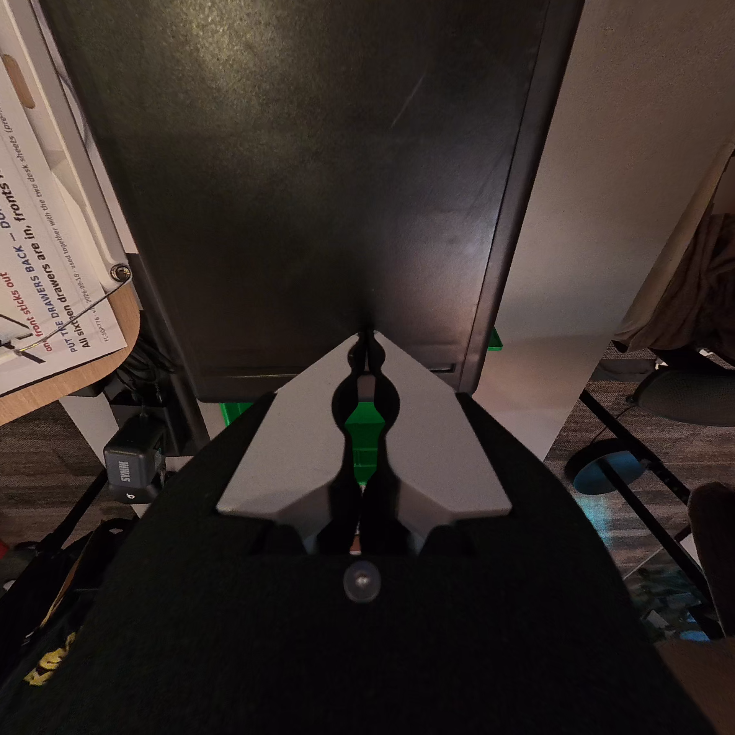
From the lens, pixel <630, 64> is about 264mm away.
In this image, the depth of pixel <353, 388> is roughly 108mm.
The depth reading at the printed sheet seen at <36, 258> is 178mm.
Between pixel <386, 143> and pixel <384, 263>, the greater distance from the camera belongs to pixel <384, 263>.
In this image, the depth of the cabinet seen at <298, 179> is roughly 111mm.
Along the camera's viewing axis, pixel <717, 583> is 363mm out.
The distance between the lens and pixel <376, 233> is 123mm.
